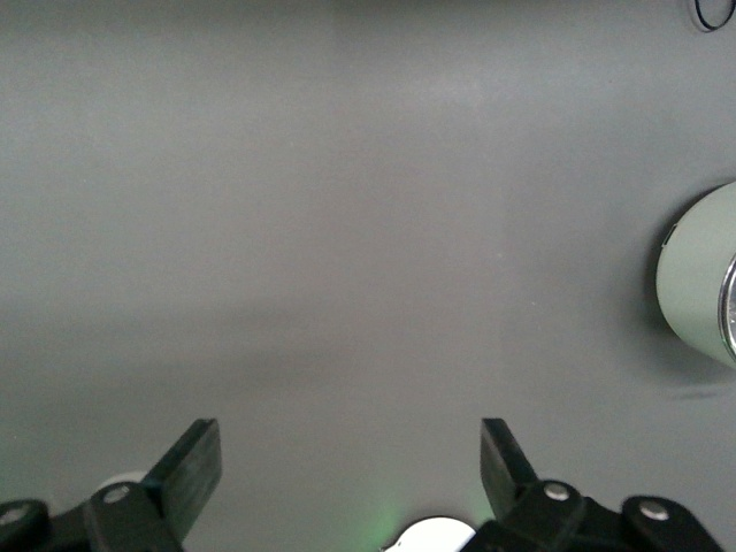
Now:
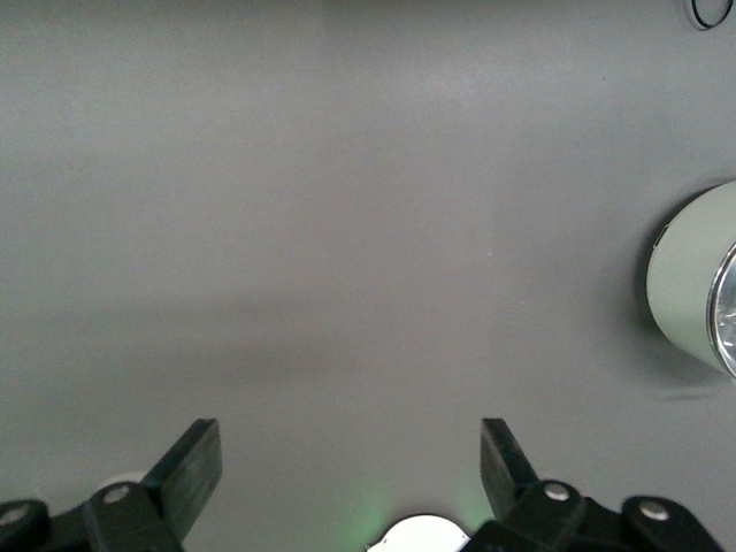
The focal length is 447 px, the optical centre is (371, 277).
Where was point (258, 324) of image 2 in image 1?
[271, 329]
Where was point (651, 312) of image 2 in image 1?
[661, 311]
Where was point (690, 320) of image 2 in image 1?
[701, 318]
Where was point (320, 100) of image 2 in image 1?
[331, 106]
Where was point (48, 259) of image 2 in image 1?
[63, 266]
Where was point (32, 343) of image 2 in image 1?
[47, 350]
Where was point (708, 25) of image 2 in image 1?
[712, 27]
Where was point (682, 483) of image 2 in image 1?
[695, 482]
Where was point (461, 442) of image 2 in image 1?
[474, 443]
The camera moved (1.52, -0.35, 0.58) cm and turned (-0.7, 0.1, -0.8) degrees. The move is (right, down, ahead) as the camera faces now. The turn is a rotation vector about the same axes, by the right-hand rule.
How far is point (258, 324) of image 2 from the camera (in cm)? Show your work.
Match in image 1: (271, 329)
Lens distortion: small
Without the rotation = (271, 329) rotated by (0.7, -0.1, 0.8) degrees = (270, 322)
Shift in x = 270 - 258 = 12 px
Pixels from centre = 270 - 371 = -101 px
Depth = (focal length * move right - pixels from centre * move ahead) / shift = (447 * 1.52 - (-101) * 0.58) / 12 = (679.44 - (-58.58)) / 12 = 738.02 / 12 = 61.5 cm
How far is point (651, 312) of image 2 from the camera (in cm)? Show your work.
Match in image 1: (661, 311)
Lens distortion: small
Without the rotation = (661, 311) rotated by (0.7, -0.1, 0.8) degrees = (659, 310)
Shift in x = 659 - 651 = 8 px, too small to triangulate
Depth ~ 61.4 cm
